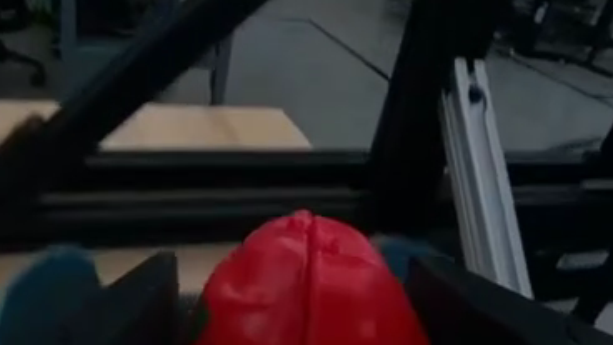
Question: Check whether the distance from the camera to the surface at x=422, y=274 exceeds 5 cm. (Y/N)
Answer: Y

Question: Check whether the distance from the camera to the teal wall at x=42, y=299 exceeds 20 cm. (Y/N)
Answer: N

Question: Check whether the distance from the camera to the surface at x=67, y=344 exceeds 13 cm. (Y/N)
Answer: N

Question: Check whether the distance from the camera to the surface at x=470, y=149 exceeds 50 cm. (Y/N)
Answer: N

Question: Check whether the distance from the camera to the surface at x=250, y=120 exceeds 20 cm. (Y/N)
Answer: Y

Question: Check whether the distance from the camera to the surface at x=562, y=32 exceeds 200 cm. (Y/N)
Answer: Y

